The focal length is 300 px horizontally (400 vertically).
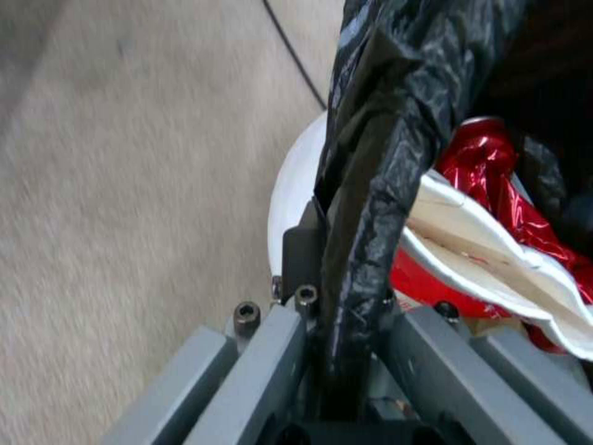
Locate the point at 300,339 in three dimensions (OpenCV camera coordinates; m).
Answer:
(0.001, 0.026, 0.088)

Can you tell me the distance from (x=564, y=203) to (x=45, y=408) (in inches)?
18.31

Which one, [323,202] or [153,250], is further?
[153,250]

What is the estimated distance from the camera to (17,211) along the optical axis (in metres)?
0.33

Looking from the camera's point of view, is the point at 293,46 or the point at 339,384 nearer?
the point at 339,384

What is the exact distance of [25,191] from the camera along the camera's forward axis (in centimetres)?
33.9

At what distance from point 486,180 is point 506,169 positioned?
0.040 feet

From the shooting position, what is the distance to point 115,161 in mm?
382

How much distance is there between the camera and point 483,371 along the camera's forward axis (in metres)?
0.07

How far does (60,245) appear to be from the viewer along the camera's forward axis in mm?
343

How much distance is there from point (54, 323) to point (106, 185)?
0.428 ft

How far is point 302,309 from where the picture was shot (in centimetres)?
9.7

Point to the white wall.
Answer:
[290,185]

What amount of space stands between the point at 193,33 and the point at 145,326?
1.079ft

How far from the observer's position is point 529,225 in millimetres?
176

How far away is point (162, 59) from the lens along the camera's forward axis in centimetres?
43.3

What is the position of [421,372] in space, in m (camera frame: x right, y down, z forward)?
(0.034, 0.031, 0.081)

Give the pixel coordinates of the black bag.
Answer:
(370, 185)

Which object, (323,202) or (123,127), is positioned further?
(123,127)
